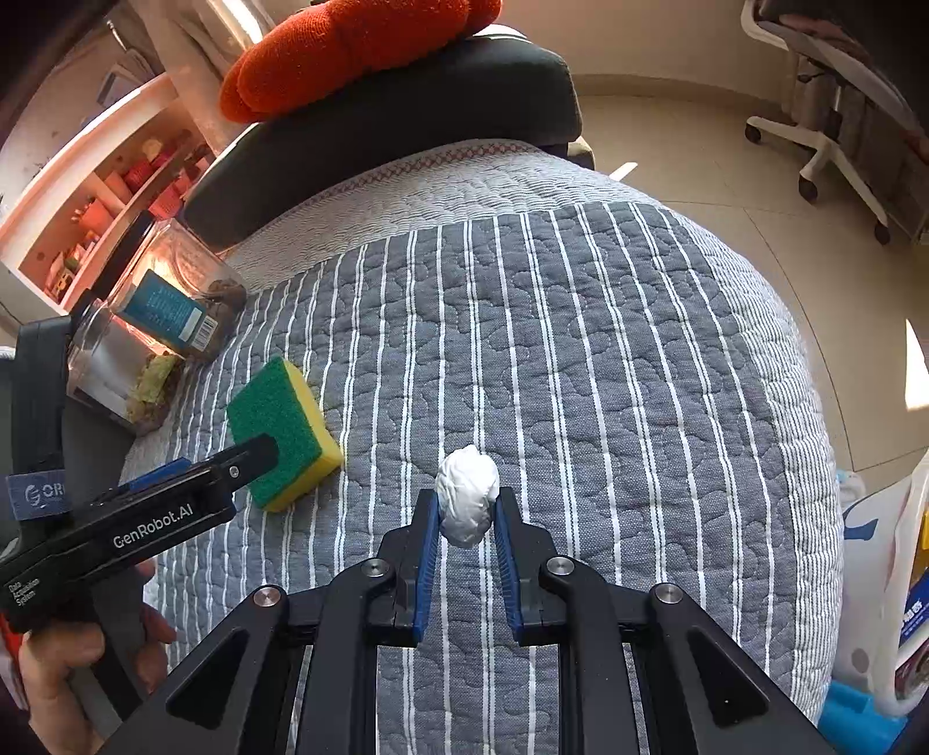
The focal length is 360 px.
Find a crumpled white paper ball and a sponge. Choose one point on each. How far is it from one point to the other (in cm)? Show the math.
Crumpled white paper ball: pixel (469, 503), depth ≈ 12.6 cm
Sponge: pixel (285, 433), depth ≈ 19.0 cm
Offset across the image ≈ 10.9 cm
Depth offset = 19.0 - 12.6 = 6.4 cm
Total distance = √(offset across the image² + depth offset²) = √(10.9² + 6.4²) = 12.6 cm
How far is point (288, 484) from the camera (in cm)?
18.2
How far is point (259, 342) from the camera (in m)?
0.264
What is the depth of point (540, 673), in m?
0.135
